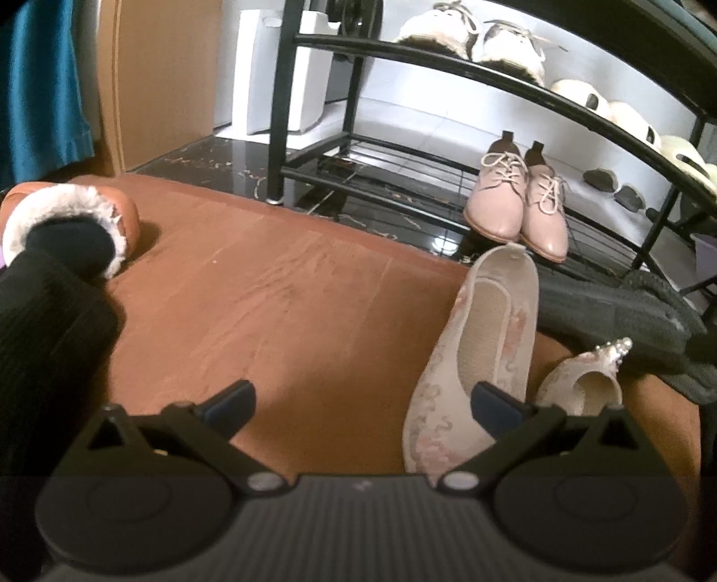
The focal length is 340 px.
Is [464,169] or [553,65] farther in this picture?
[553,65]

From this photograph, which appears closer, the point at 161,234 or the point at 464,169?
the point at 161,234

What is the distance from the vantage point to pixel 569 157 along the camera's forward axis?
1.34 metres

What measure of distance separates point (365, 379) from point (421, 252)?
0.22 m

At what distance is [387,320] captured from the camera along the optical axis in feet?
1.09

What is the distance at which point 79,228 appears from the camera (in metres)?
0.25

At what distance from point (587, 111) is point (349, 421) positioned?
41.0 cm

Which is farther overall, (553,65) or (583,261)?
(553,65)

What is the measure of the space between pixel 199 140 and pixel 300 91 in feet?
0.92

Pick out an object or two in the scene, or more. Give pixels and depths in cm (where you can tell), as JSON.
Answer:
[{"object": "black shoe rack", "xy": [277, 112], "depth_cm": 38.2}, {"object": "pearl-toed flat", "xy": [583, 384]}, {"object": "fur-lined slipper", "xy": [66, 215]}, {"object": "dark grey shoe", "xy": [618, 313], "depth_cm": 30.9}, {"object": "embroidered flat", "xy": [475, 358]}]

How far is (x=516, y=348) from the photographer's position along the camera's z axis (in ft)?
0.81

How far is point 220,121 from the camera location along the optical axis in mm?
748

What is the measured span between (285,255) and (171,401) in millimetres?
216

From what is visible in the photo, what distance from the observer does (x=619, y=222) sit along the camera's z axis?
2.894 feet

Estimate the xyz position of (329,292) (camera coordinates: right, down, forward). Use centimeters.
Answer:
(-3.3, -1.3, 34.9)

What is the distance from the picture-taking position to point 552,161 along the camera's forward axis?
1.28 metres

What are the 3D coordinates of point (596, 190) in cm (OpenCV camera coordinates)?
(106.1, -51.4, 114.8)

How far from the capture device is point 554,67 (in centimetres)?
110.3
